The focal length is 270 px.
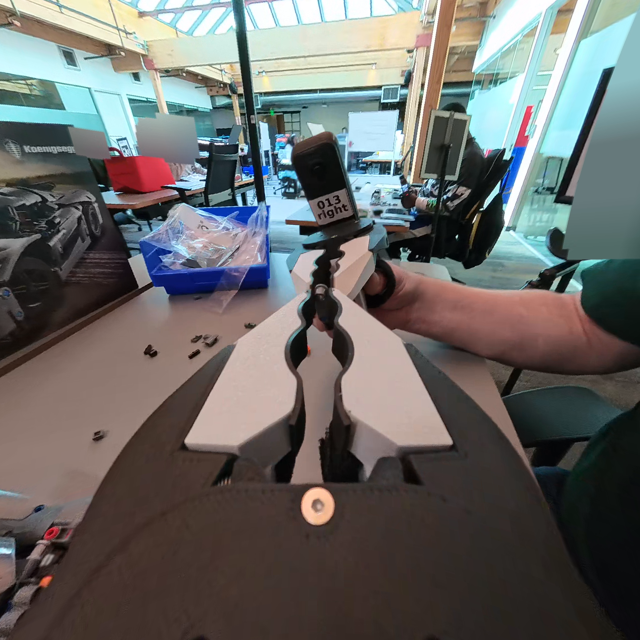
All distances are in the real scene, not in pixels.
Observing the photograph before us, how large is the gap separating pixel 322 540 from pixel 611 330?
0.409m

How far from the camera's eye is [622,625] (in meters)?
0.222

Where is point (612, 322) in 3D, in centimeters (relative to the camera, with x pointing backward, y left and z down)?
(-29.2, -31.8, 0.2)

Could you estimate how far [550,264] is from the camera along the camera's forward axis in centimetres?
269.8

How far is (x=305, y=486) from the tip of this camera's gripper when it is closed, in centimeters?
11.1

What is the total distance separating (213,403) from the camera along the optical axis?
0.240 ft

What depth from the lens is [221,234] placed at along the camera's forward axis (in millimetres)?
526

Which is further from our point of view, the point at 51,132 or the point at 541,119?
the point at 541,119

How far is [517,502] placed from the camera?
5.3 centimetres

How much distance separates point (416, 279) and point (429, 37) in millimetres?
6885

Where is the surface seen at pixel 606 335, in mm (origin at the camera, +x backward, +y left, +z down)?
(-304, -325, 17)

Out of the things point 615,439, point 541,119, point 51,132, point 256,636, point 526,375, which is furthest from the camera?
point 541,119

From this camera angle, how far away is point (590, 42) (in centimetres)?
267.4

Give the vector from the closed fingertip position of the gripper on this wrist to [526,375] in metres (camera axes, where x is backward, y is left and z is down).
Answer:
(-1.259, -1.086, 0.307)

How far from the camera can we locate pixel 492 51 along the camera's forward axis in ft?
14.436

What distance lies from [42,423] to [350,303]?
0.349 m

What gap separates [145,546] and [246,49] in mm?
1715

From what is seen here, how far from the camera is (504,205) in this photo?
379.0 cm

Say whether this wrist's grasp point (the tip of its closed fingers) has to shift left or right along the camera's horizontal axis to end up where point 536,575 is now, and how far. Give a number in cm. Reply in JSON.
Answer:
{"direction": "right", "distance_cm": 3.3}

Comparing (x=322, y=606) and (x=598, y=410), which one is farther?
(x=598, y=410)

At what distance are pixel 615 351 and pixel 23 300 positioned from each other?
74.2cm

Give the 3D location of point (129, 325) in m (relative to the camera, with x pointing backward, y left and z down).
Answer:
(-0.418, 0.296, 0.009)

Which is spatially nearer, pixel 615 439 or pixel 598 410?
pixel 615 439

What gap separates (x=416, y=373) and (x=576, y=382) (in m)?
1.816

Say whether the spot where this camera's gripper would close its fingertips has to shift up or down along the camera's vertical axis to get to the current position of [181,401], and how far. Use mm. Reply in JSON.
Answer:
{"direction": "down", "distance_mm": 38}

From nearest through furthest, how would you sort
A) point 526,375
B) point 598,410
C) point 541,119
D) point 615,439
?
point 615,439
point 598,410
point 526,375
point 541,119

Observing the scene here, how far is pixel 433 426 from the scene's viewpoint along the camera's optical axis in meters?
0.067
